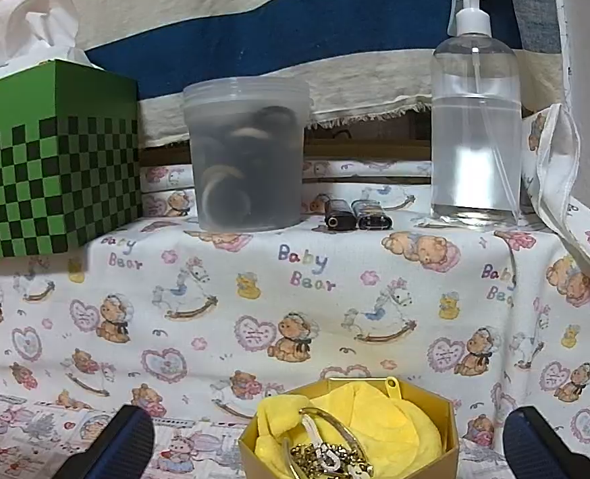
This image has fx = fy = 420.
Where in the image do you see the tangled metal jewelry, and how far from the camera (in mm)?
(x=330, y=458), 212 millimeters
Along the viewing direction, how far away is the surface at (x=113, y=370)?
The surface at (x=113, y=370) sits about 291 millimeters away.
In this photo, does the surface at (x=246, y=52) lie less than 700 millimeters from the point the shot was taken from? True or false?
True.
